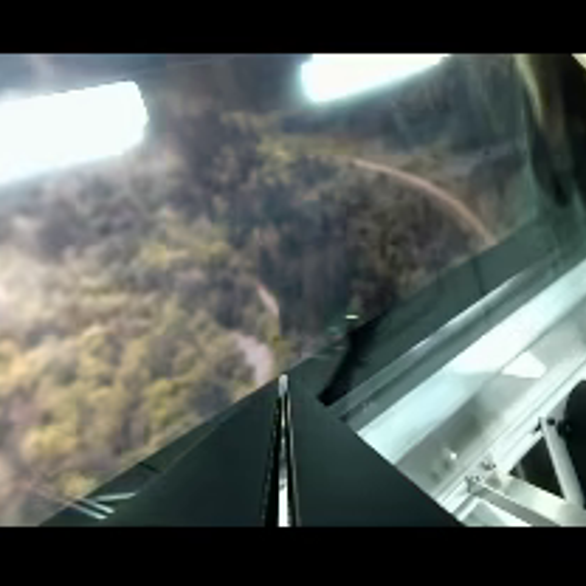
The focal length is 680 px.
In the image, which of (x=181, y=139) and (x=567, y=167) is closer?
(x=181, y=139)

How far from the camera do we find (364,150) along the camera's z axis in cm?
52.2

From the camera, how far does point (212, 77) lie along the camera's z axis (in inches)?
16.93

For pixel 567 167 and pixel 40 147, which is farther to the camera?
pixel 567 167

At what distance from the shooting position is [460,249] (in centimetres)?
59.6

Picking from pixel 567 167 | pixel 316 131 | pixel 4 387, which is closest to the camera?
pixel 4 387

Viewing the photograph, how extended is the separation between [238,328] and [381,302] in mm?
138

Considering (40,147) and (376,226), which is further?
(376,226)

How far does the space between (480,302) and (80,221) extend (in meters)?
0.38

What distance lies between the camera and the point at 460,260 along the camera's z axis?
597 millimetres

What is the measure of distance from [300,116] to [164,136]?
11.6 centimetres

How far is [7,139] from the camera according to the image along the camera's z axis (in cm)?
34.0

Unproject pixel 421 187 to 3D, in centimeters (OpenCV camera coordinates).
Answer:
(10.6, -8.8, 56.3)

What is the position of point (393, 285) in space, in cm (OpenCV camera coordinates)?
(7.9, -0.6, 53.9)

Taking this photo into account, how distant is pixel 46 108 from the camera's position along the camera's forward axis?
0.35 m

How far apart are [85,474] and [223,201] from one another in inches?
7.29

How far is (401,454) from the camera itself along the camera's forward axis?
541mm

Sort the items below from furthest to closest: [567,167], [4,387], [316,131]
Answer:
[567,167] → [316,131] → [4,387]

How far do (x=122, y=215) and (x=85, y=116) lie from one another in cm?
5.7

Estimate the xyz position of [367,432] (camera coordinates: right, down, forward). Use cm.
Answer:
(5.7, 10.7, 51.7)

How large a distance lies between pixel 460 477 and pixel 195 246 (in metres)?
0.31

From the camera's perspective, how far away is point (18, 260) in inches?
13.42

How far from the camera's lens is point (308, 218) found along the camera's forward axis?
0.48m
